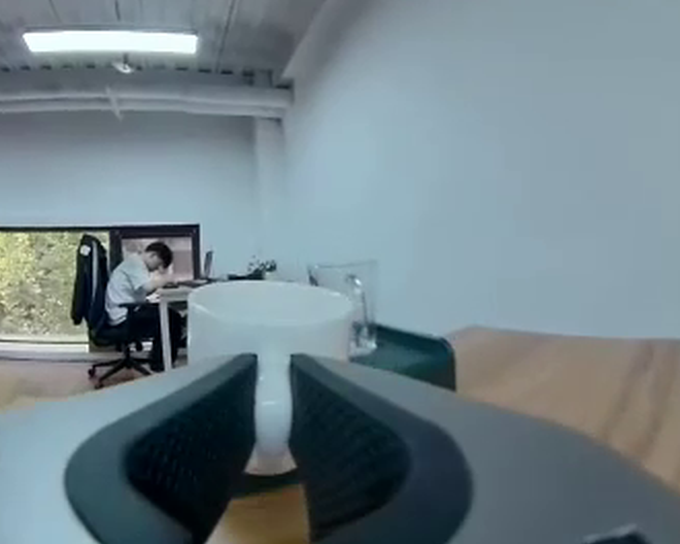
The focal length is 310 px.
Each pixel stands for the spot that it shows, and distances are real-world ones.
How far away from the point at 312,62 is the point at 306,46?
145mm

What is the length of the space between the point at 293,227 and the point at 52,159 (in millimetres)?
2650

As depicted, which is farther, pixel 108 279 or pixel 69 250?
pixel 69 250

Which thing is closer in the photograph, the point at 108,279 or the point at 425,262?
the point at 425,262

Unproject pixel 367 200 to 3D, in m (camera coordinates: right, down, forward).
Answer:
(0.163, -0.393, 1.742)

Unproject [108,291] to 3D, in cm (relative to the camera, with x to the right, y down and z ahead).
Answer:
(-176.3, 23.2, 202.7)

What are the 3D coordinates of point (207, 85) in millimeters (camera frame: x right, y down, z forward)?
(-1190, -1709, 2346)

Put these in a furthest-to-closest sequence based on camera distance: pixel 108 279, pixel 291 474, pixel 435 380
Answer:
pixel 108 279, pixel 435 380, pixel 291 474

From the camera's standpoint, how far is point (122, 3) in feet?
4.661

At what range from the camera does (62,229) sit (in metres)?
2.367

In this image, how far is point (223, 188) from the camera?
3053 mm

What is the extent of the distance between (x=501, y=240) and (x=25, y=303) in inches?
156.51

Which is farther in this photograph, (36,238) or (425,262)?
(36,238)

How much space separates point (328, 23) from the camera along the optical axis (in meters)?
1.763

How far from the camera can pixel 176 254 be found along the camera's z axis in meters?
2.976

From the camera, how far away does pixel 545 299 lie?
0.936m

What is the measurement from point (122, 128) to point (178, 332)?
218.8 centimetres

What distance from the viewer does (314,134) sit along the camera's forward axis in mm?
2261

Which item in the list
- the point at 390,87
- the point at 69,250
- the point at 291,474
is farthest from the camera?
the point at 69,250

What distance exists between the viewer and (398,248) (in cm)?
155.2

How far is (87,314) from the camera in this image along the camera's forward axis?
6.285 ft

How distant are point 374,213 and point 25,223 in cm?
336.3

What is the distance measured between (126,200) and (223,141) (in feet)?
4.045
